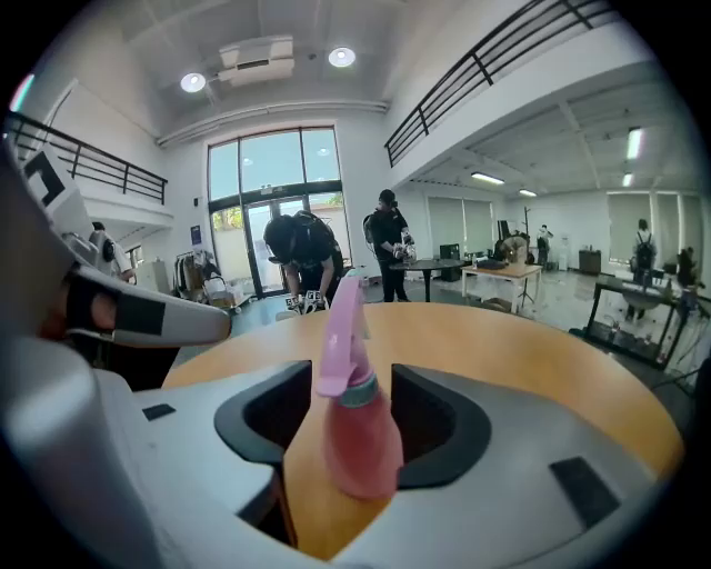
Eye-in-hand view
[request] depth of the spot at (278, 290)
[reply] 3.86 m.
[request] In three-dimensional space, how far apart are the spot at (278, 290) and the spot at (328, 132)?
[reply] 4.18 m.
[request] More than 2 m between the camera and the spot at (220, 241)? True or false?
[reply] True.
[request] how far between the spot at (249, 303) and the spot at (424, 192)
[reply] 5.24 m.
